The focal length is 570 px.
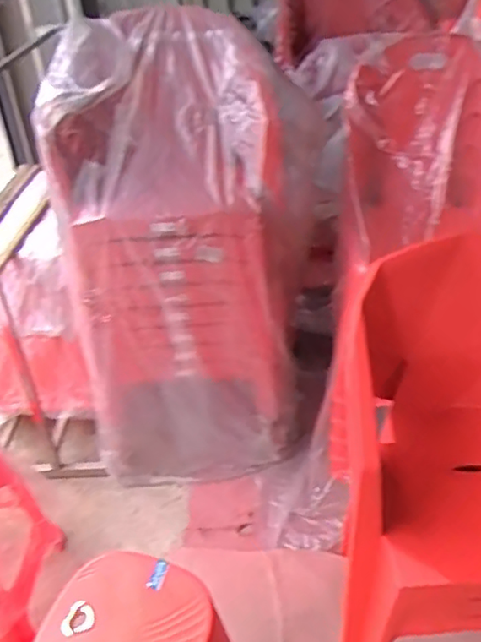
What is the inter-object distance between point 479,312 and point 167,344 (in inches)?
29.34

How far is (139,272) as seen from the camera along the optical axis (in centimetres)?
133.9

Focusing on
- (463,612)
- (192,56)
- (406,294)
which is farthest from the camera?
(192,56)

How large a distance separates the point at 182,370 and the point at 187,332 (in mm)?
157

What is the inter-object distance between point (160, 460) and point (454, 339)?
3.141 ft

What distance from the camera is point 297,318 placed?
1970 mm

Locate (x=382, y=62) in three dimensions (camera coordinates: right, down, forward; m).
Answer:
(0.348, -0.631, 1.389)

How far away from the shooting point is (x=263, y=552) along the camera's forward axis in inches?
60.52

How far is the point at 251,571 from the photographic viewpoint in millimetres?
1529

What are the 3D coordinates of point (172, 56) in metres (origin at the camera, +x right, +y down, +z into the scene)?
(-0.173, -0.673, 1.429)

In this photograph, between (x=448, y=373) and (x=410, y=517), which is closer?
(x=410, y=517)

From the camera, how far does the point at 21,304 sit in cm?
163.1

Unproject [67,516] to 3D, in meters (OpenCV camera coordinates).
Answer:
(-0.508, 0.574, 1.673)

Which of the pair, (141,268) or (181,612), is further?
(141,268)

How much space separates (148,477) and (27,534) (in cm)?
38.6

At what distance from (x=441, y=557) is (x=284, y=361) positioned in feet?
2.34

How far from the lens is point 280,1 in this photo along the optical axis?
7.073 ft

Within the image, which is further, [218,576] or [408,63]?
[218,576]

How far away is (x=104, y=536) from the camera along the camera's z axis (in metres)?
1.65

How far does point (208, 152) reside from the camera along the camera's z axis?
135.1 centimetres

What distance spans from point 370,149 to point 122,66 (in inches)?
25.73

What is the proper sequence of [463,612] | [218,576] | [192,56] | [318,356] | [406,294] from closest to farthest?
[463,612] → [406,294] → [192,56] → [218,576] → [318,356]

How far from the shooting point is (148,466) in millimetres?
1748
